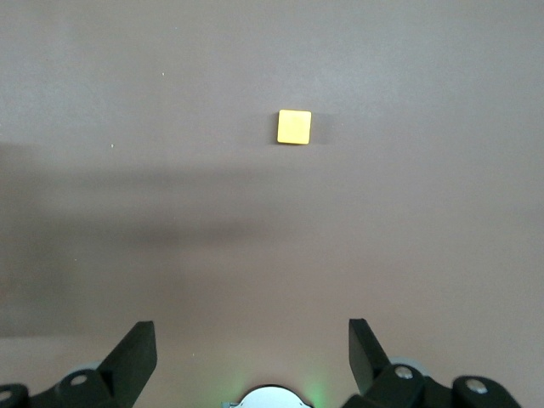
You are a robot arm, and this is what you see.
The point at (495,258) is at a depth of 24.2 inches.
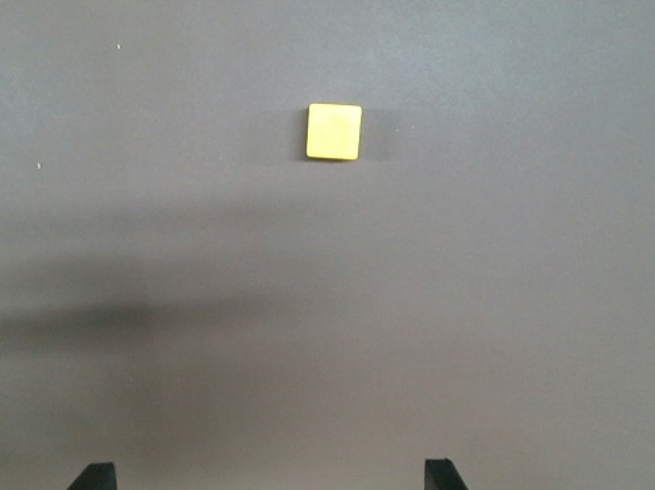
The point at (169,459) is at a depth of 25.3 inches.
